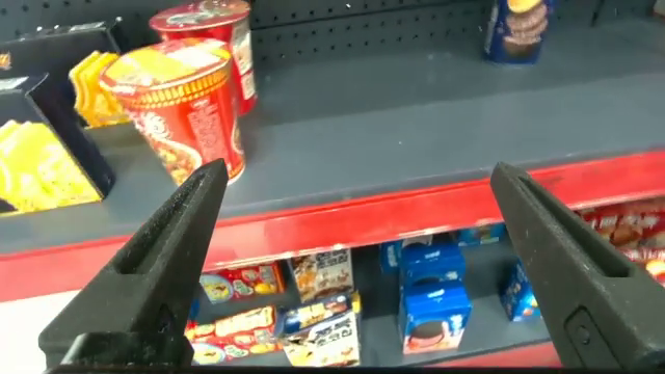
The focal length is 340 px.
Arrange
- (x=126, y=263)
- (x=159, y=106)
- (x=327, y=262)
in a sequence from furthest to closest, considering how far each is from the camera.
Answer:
(x=327, y=262) → (x=159, y=106) → (x=126, y=263)

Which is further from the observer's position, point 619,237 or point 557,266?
point 619,237

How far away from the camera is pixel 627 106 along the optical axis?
0.335 meters

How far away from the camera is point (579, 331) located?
7.8 centimetres

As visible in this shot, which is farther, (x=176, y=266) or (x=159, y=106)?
(x=159, y=106)

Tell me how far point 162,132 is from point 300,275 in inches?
14.86

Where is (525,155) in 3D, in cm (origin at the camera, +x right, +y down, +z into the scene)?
(16.8, -3.2, 29.7)

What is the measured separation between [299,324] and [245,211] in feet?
0.819

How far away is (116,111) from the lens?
0.415 metres

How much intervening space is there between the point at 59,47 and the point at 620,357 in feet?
1.670

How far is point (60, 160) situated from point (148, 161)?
7.5 cm

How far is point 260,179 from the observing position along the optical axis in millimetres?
310

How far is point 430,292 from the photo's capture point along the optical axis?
500 mm

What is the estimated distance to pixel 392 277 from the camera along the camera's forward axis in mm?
642

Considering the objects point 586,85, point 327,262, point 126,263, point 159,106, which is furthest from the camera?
point 327,262

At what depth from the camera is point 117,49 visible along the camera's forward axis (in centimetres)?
38.7

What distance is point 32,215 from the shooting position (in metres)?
0.306

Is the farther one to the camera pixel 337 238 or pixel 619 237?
pixel 619 237

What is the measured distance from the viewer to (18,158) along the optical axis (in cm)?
27.6

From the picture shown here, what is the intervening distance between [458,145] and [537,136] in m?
0.073

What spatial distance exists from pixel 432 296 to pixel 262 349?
0.297 m

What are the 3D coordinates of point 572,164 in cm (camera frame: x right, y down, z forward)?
(20.2, -2.3, 28.7)

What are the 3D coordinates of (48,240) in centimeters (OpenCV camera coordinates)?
(-23.7, 4.1, 28.3)
